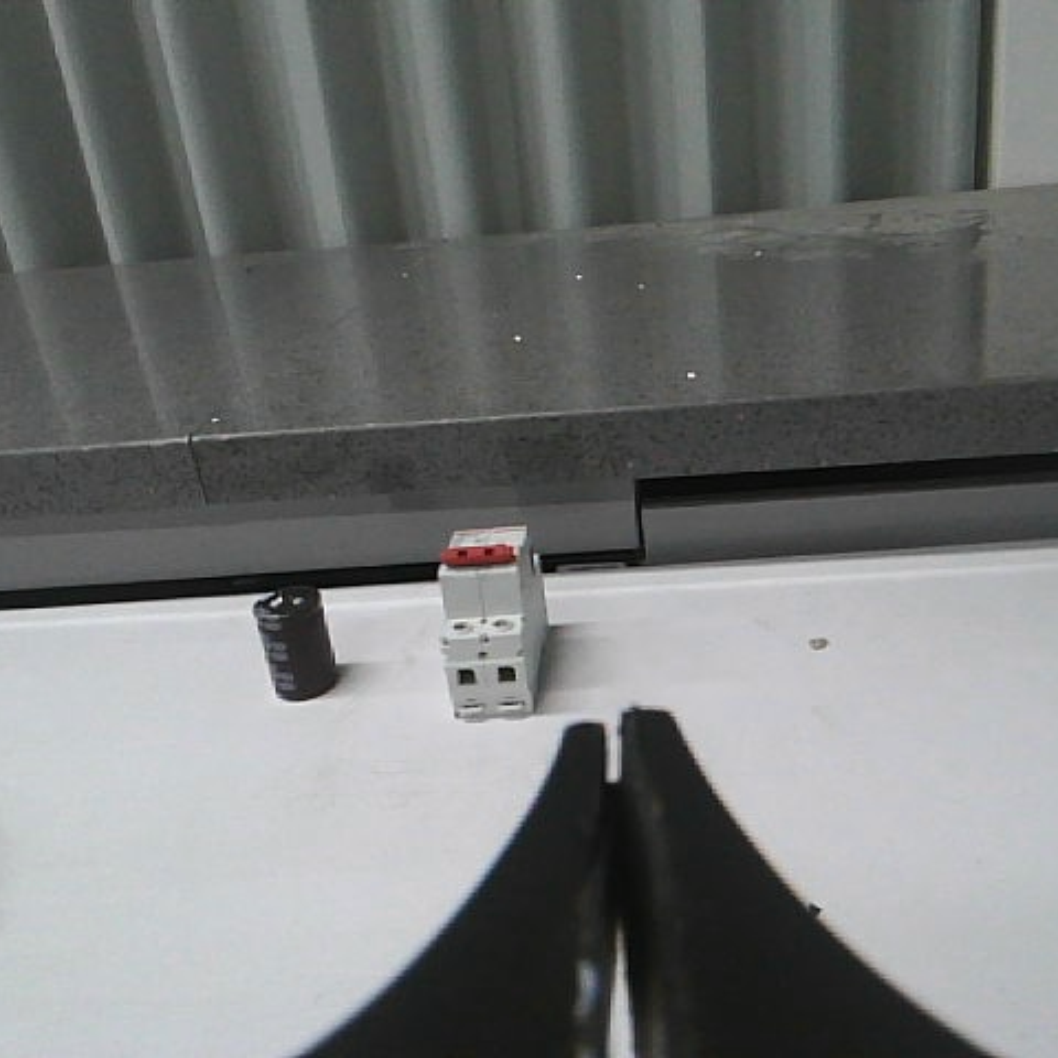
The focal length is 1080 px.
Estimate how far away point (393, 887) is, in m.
0.389
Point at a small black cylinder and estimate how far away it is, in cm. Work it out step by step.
Location: (287, 616)
Endpoints: (282, 588), (312, 697)
Size in pixels = sqrt((312 - 282)^2 + (697 - 588)^2) = 113 px
Real size: about 5.2 cm
Distance from the camera = focal length * real size / size in pixels = 1080 * 5.2 / 113 = 49.7 cm
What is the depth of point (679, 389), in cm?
56.6
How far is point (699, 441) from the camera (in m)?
0.547
